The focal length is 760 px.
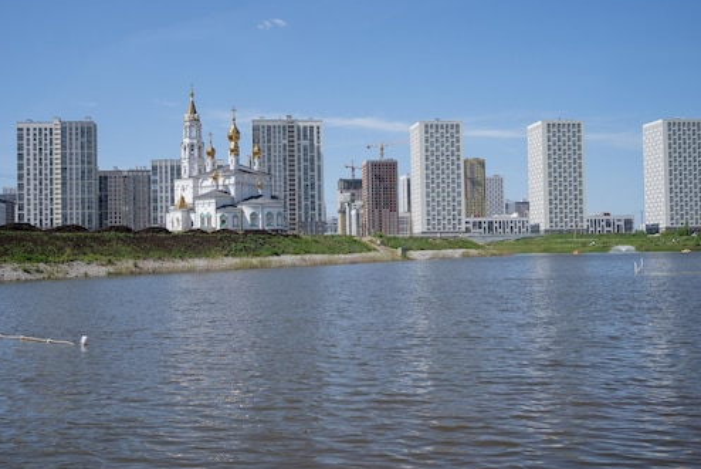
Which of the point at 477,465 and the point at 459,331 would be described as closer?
the point at 477,465

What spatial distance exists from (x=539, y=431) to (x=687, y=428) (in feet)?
8.22

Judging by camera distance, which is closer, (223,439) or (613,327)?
(223,439)

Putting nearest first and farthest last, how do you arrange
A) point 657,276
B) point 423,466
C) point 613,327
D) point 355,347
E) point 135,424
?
point 423,466 < point 135,424 < point 355,347 < point 613,327 < point 657,276

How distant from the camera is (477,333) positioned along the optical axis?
86.1 feet

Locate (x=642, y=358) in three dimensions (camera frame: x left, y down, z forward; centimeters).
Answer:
(-774, 330, 2037)

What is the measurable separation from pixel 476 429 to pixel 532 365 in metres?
6.81

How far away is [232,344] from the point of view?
24.1m

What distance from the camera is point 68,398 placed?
16.2 m

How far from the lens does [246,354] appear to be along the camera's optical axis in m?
21.9

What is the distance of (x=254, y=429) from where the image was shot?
13332 millimetres

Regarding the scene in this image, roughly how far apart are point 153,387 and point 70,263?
194 feet

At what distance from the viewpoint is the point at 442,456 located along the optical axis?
452 inches

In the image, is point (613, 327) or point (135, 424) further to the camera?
point (613, 327)

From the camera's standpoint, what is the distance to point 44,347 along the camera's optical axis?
24.1 metres

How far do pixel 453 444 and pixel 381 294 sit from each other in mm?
34860

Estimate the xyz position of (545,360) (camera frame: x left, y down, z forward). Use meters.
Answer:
(-5.17, 3.33, 20.25)

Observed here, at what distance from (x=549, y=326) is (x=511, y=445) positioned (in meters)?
16.9

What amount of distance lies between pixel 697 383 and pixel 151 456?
39.2 ft

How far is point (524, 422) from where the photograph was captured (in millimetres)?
13480

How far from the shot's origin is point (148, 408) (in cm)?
1499

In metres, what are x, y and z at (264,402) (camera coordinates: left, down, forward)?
(1.76, 3.45, 15.52)

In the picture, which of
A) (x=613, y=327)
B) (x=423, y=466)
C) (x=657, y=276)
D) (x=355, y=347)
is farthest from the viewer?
(x=657, y=276)
